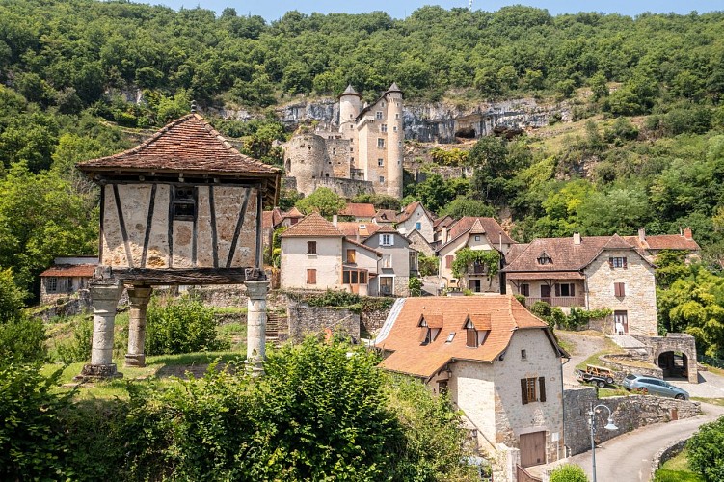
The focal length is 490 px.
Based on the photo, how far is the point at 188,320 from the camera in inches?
829

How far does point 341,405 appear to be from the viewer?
10.5 m

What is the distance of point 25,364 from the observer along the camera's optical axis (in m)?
9.43

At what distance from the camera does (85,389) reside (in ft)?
35.3

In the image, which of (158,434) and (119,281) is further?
(119,281)

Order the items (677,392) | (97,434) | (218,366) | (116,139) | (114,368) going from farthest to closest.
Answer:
1. (116,139)
2. (677,392)
3. (218,366)
4. (114,368)
5. (97,434)

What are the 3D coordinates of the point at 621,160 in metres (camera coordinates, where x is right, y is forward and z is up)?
(38.05, 71.50, 11.81)

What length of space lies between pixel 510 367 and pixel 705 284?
26784 mm

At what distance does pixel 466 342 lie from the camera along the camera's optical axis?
21.4 metres

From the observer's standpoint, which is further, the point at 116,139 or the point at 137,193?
the point at 116,139

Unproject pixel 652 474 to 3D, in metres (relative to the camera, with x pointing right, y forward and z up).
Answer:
(11.26, 18.91, -9.07)

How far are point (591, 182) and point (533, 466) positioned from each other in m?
62.7

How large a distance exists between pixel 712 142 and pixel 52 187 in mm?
75862

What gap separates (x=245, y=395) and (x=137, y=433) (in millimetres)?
2086

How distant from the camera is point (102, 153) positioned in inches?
2435

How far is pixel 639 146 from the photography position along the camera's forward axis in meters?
75.9

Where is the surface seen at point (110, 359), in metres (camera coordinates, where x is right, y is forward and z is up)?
(-6.25, 12.09, -2.93)

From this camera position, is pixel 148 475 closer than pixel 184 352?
Yes

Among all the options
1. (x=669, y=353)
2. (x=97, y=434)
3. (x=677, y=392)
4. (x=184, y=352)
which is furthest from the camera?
(x=669, y=353)

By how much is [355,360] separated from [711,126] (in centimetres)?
9095

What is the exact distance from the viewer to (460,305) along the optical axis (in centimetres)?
2352

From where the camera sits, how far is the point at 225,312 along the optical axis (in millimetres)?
29562

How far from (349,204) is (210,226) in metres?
58.7
